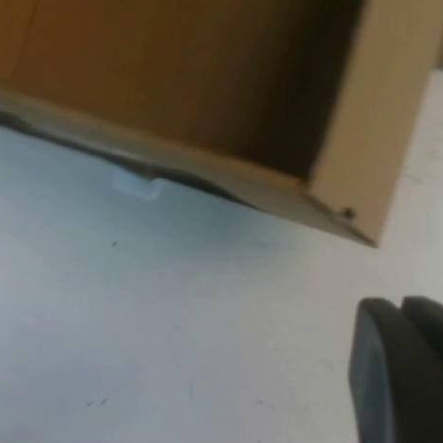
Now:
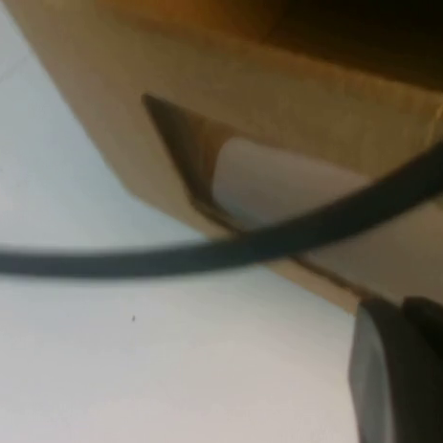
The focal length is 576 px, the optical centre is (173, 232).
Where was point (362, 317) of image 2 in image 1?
on the gripper
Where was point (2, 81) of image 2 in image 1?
out of view
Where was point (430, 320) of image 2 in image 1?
on the gripper
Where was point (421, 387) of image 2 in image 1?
on the gripper
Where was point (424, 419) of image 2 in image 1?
on the gripper
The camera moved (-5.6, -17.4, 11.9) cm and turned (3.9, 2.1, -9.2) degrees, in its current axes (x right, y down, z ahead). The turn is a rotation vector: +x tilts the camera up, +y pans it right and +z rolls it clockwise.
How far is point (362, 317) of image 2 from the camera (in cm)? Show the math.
Same point in image 1: it moves with the camera, so can't triangulate
Estimated depth: about 11.5 cm
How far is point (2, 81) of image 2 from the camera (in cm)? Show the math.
Same point in image 1: out of view, so can't triangulate
Estimated depth: about 60.2 cm
